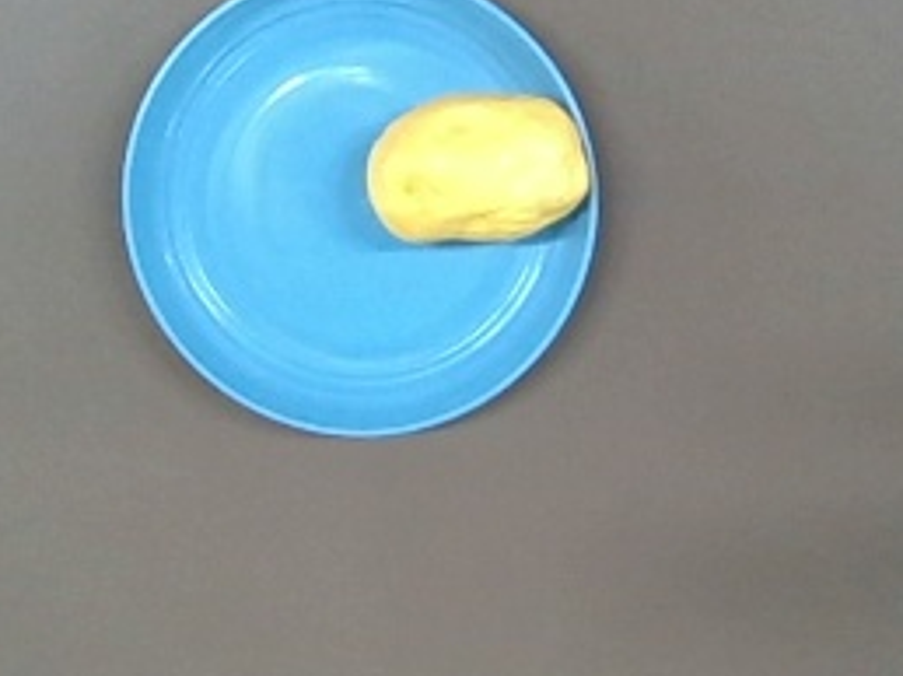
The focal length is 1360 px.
Q: Judging by the image, how wide do you think the potato located at (477, 173) is?
A: 0.060 meters wide.
Q: How far off is the plate located at (271, 239) from the potato located at (477, 173)?
A: About 0.101 meters, straight-line.
Q: The potato located at (477, 173) — real length?
A: Roughly 0.090 meters at its longest.
